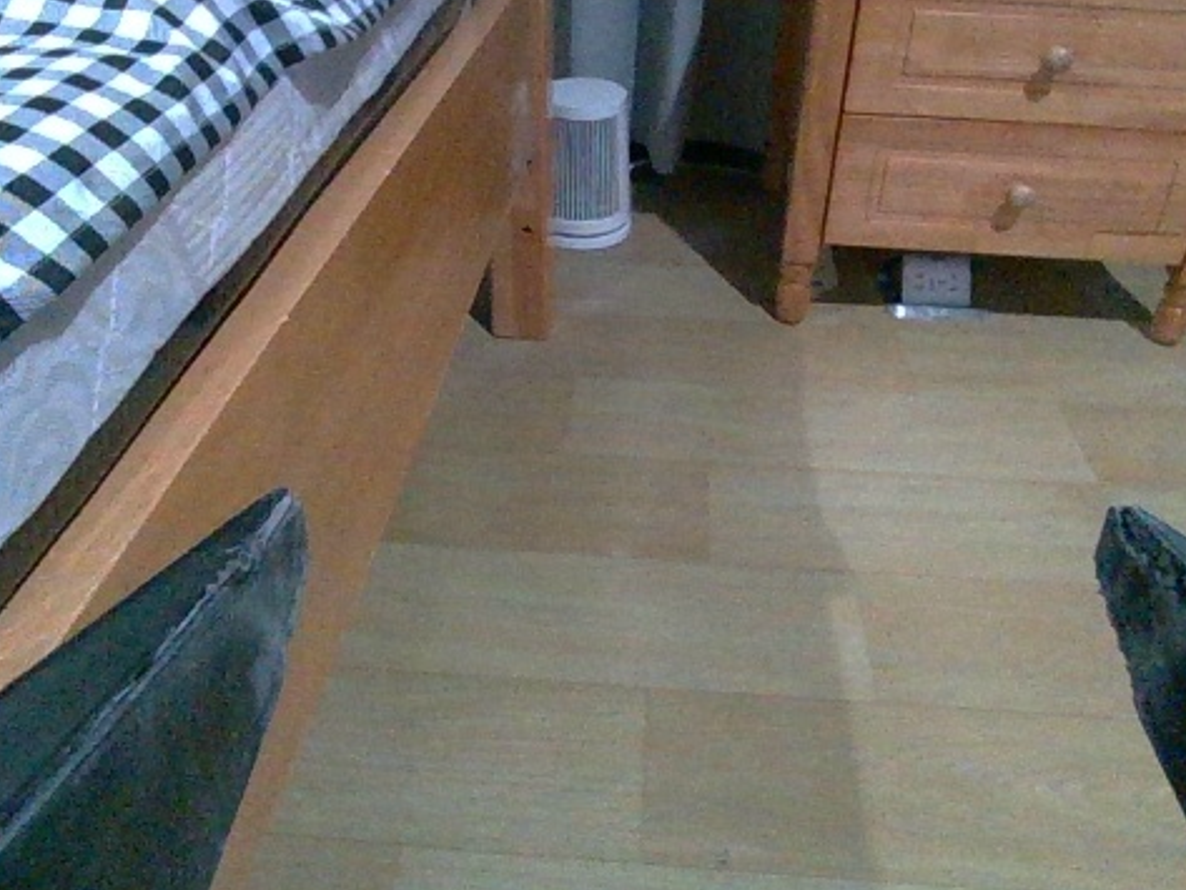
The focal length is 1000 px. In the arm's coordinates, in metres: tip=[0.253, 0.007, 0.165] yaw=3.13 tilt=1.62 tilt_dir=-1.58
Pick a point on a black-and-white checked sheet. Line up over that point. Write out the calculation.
Black-and-white checked sheet: pixel (38, 38)
Spot straight below the gripper: below the picture
Gap right in the picture: about -0.213 m
Gap up in the picture: about 0.283 m
Picture right, in the arm's axes = (cos(yaw), sin(yaw)) = (cos(3.13), sin(3.13)) = (-1.000, 0.012)
Picture up, in the arm's axes = (-sin(yaw), cos(yaw)) = (-0.012, -1.000)
Move = gap right * picture right + gap up * picture up = -0.213 * (-1.000, 0.012) + 0.283 * (-0.012, -1.000) = (0.210, -0.286) m
Goal = tip + move = (0.253, 0.007) + (0.210, -0.286) = (0.463, -0.279) m
Length of the move = sqrt(0.210^2 + (-0.286)^2) = 0.355 m
Already lined up (within 0.02 m)? 0.355 >= 0.02, so no
